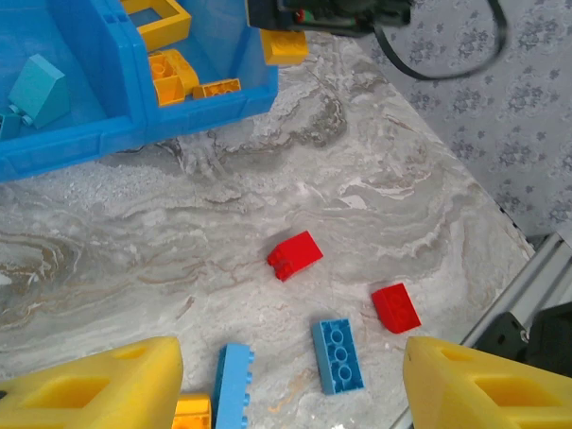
Between the surface at column 76, row 81 and the surface at column 30, row 228, the greater distance from the camera belongs to the surface at column 76, row 81.
The range from the camera to the surface at column 513, row 114 is 56.2 centimetres.
The additional distance from the camera to the surface at column 310, row 199, beyond the surface at column 244, row 395, is 15.3 centimetres.
The distance from the surface at column 310, row 199 to the surface at column 295, row 359 is 17.9 centimetres.
Measured from the camera, the farther of the surface at column 295, row 359 and the surface at column 503, row 105 is the surface at column 503, row 105.
